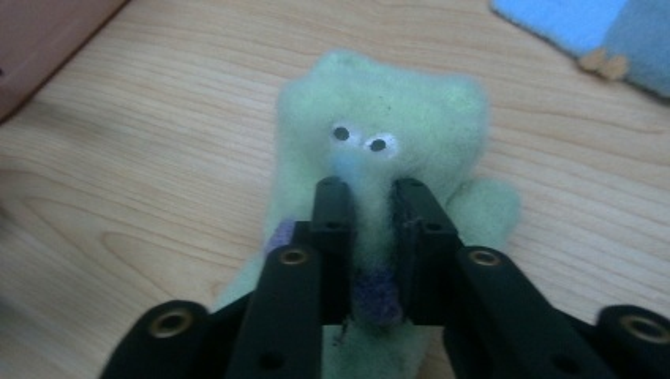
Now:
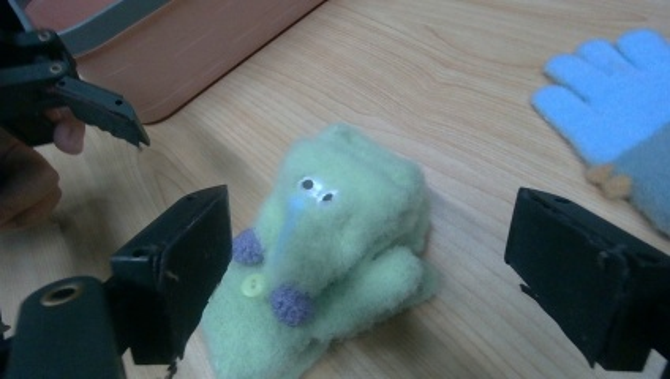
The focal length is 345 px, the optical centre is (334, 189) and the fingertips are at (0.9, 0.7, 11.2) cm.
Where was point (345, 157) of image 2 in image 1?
[379, 86]
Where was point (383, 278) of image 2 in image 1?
[479, 219]
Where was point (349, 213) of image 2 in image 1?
[417, 157]
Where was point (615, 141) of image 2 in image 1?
[592, 26]
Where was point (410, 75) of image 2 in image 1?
[348, 2]
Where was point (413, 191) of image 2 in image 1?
[481, 114]
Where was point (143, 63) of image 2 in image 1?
out of view
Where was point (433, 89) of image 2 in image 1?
[383, 13]
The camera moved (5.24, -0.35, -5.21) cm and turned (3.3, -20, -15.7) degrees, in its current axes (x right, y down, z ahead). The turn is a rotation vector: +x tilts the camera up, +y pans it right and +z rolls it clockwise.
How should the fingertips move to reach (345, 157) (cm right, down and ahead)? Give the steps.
In image 1: (379, 86)
Lens distortion: small
Corrected for the turn = (379, 86) rotated by (-3.3, 20, 15.7) degrees = (538, 131)
Shift in x = 538 - 345 = 193 px
Pixels from centre = 538 - 334 = 204 px
Depth = (focal length × move right - pixels from centre × move ahead) / shift = (345 × 5.24 - 204 × (-5.21)) / 193 = (1807.8 - (-1062.84)) / 193 = 2870.64 / 193 = 14.9 cm
Right of the camera = (x - centre x) × depth / focal length = (345 - 334) × 14.9 / 345 = 0.5 cm
Down from the camera = (y - centre y) × depth / focal length = (157 - 189) × 14.9 / 345 = -1.4 cm
Offset = (right, down, depth) - fingertips = (0.5, -1.4, 14.9) - (0.9, 0.7, 11.2) = (-0.4, -2.1, 3.7) cm
Between the fingers? no
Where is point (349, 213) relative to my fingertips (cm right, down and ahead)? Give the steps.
In image 1: (417, 157)
Lens distortion: small
Corrected for the turn = (417, 157) rotated by (-3.3, 20, 15.7) degrees = (565, 219)
Shift in x = 565 - 349 = 216 px
Pixels from centre = 565 - 334 = 231 px
Depth = (focal length × move right - pixels from centre × move ahead) / shift = (345 × 5.24 - 231 × (-5.21)) / 216 = (1807.8 - (-1203.51)) / 216 = 3011.31 / 216 = 13.9 cm
Right of the camera = (x - centre x) × depth / focal length = (349 - 334) × 13.9 / 345 = 0.6 cm
Down from the camera = (y - centre y) × depth / focal length = (213 - 189) × 13.9 / 345 = 1.0 cm
Offset = (right, down, depth) - fingertips = (0.6, 1.0, 13.9) - (0.9, 0.7, 11.2) = (-0.3, 0.3, 2.7) cm
Between the fingers? no
